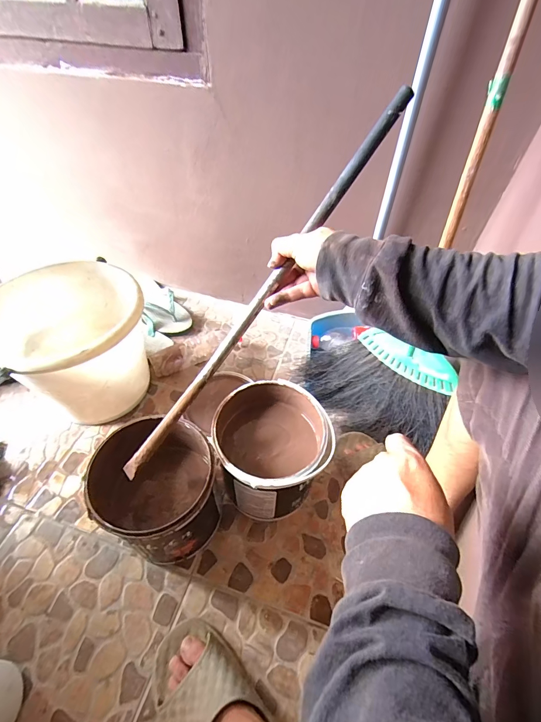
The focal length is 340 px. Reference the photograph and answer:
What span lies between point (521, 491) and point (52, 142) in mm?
1149

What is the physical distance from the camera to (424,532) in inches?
8.72

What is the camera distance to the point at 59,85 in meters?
0.773

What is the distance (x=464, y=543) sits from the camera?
1.730 ft

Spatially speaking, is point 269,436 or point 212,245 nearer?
point 269,436

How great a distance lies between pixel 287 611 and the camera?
0.539 m

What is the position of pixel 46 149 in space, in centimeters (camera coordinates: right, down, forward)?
(-56.4, -53.3, 86.6)

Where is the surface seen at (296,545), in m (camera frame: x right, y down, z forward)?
(0.046, 0.322, 0.601)

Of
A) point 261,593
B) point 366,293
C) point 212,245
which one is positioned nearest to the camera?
point 366,293

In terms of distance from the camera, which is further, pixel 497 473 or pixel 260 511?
pixel 260 511

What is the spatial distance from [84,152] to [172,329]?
1.562ft

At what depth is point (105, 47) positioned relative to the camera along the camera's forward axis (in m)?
0.690

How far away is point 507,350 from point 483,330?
1.14 inches

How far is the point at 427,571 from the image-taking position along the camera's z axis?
0.651ft

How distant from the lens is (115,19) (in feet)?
2.179

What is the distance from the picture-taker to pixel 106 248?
1.043 meters

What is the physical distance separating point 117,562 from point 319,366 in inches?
21.25

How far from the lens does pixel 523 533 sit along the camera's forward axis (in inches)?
12.06

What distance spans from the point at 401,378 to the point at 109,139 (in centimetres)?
85.8

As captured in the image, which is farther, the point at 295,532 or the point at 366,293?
the point at 295,532

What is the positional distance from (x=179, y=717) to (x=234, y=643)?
0.105 metres

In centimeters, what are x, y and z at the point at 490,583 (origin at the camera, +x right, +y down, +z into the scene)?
(20.1, 20.3, 31.4)

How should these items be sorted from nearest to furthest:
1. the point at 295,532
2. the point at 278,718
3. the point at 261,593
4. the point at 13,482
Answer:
the point at 278,718 → the point at 261,593 → the point at 295,532 → the point at 13,482
